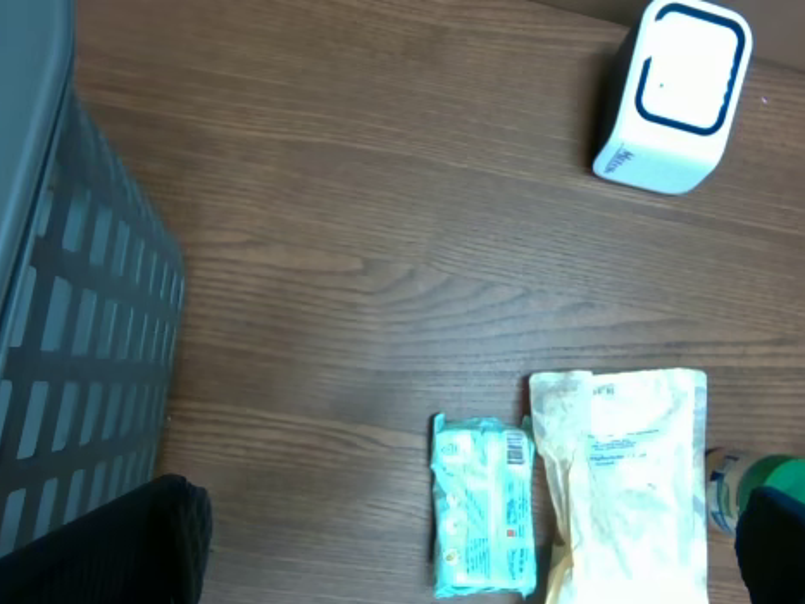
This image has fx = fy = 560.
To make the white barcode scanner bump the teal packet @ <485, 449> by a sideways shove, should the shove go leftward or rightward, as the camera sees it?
Leftward.
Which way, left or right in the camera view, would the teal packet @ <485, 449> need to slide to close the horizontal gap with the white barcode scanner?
Right.
